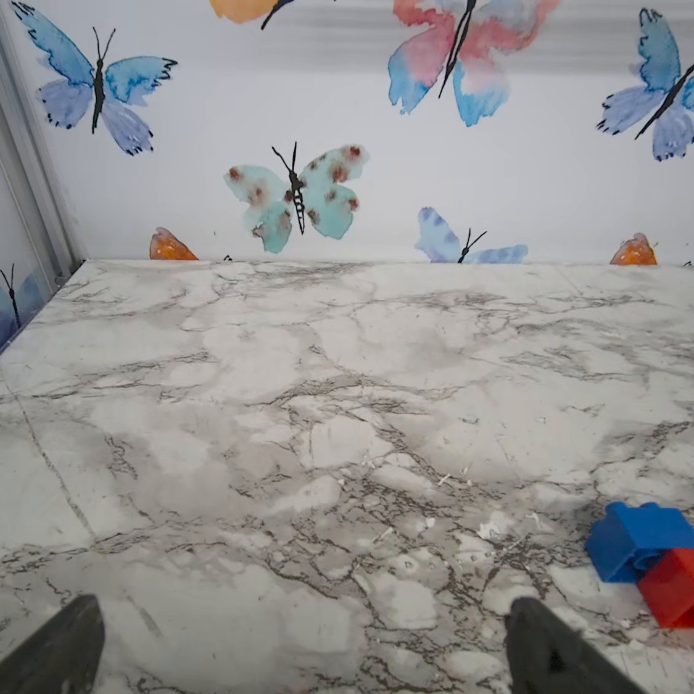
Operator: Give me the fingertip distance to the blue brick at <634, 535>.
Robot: 178 millimeters
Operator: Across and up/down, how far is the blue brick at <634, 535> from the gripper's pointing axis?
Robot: right 151 millimeters; down 56 millimeters
